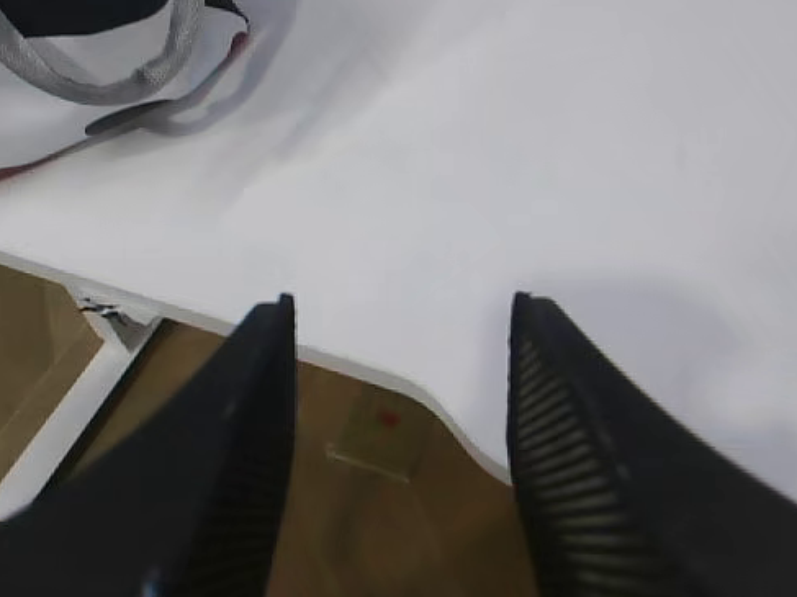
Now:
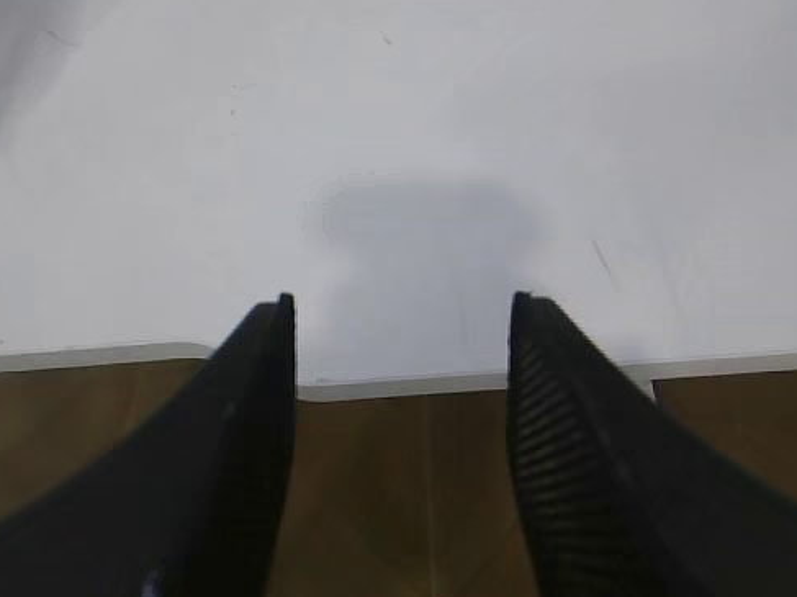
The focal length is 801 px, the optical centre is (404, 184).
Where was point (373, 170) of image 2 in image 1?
[627, 282]
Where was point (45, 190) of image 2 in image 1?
[329, 200]
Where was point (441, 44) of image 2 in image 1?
[731, 180]
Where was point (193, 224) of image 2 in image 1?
[444, 274]
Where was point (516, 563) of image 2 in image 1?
out of view
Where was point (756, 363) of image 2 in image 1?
out of view
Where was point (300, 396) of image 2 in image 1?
[493, 473]
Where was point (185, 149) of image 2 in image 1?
[456, 203]
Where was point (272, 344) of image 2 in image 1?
on the gripper
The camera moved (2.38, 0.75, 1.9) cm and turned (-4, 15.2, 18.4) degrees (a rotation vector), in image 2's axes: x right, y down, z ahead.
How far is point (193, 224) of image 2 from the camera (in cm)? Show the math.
Match in image 1: (444, 274)
Lens distortion: small
With the camera's turn undone = (444, 274) rotated by (4, -15.2, -18.4) degrees = (251, 236)
Parallax in x = 251 - 193 = 58 px
Pixels from centre = 251 - 404 = -153 px
Depth = (focal length * move right - pixels from centre * move ahead) / parallax = (801 * 2.38 - (-153) * 1.9) / 58 = (1906.38 - (-290.7)) / 58 = 2197.08 / 58 = 37.9 cm
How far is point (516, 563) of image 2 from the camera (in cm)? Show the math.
Match in image 1: out of view, so can't triangulate
Depth: about 110.4 cm
